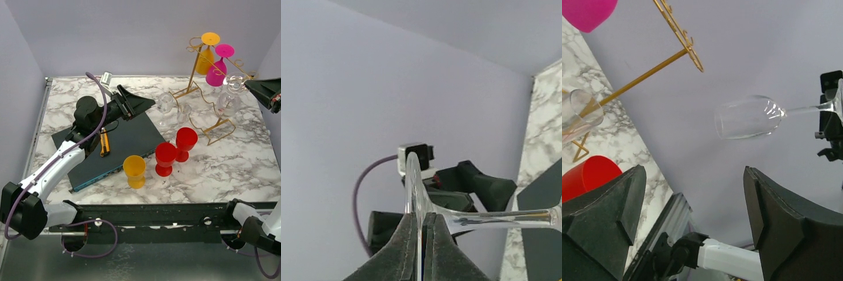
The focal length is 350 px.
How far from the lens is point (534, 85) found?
1095 mm

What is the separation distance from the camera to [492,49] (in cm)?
106.5

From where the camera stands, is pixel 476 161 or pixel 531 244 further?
pixel 476 161

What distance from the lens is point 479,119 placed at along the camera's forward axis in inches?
42.54

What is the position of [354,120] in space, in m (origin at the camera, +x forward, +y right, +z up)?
(0.965, -0.181, 0.053)

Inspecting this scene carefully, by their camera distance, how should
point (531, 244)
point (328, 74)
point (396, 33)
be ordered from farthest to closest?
point (396, 33) > point (328, 74) > point (531, 244)

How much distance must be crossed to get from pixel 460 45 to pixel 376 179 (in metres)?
0.477

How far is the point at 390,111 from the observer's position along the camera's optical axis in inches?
39.36

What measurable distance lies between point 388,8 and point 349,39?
135 millimetres

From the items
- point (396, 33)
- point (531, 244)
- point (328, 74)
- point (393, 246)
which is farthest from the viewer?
point (396, 33)

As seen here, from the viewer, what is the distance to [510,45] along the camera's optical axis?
101.8cm

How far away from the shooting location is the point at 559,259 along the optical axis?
2.295ft

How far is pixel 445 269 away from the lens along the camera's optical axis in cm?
7.9

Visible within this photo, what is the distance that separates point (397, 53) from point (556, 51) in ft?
1.500

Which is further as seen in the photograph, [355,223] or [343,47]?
[343,47]

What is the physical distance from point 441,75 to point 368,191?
410mm

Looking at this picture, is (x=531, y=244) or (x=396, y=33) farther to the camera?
(x=396, y=33)

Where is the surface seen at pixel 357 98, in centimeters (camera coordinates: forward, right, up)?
(97.8, -17.3, 11.4)

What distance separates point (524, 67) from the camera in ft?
3.686

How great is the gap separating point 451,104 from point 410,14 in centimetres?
27.4

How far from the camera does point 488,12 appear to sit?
90.8cm

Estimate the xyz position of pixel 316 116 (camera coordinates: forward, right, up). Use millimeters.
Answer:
(937, -275, 60)
